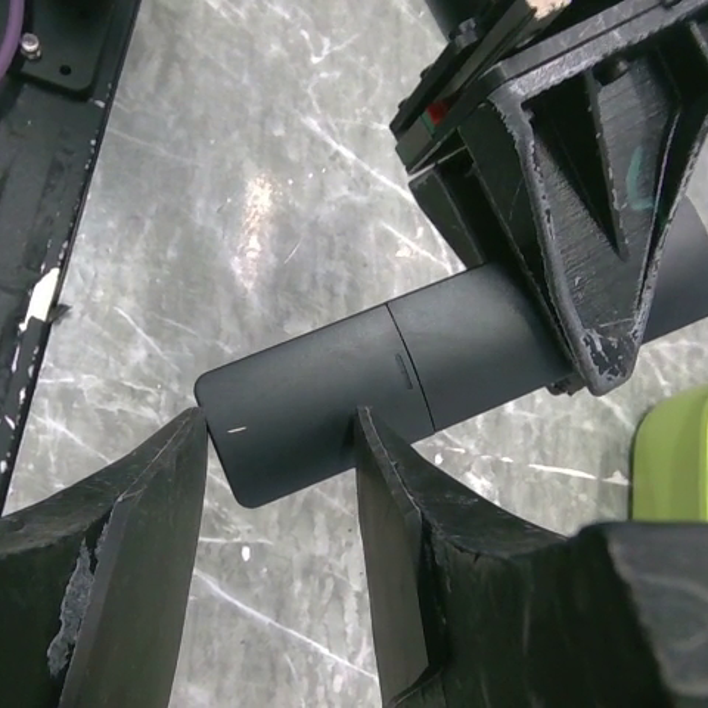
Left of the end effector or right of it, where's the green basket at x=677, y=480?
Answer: My answer: right.
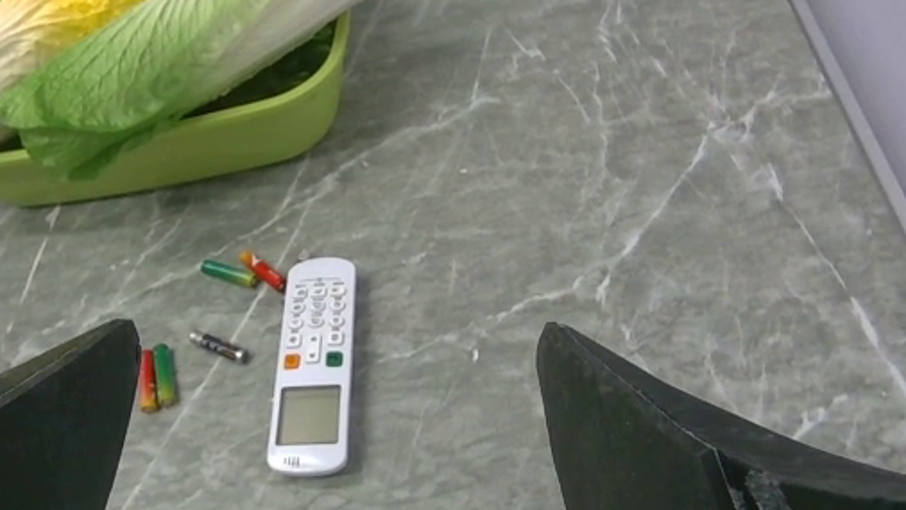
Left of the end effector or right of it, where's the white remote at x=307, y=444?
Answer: My answer: left.
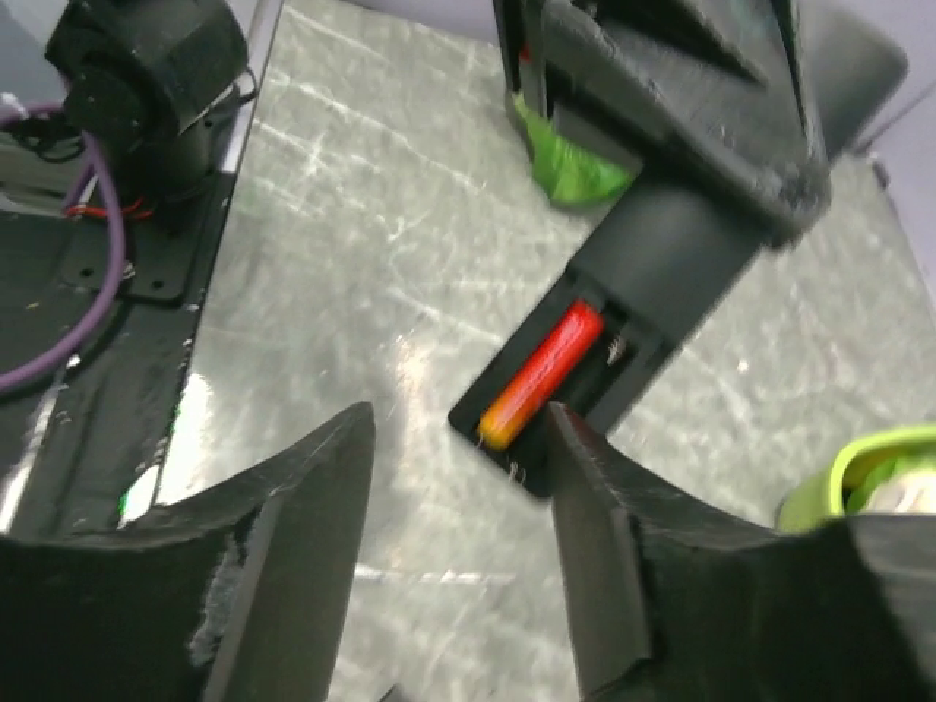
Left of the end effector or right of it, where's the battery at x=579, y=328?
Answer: My answer: right.
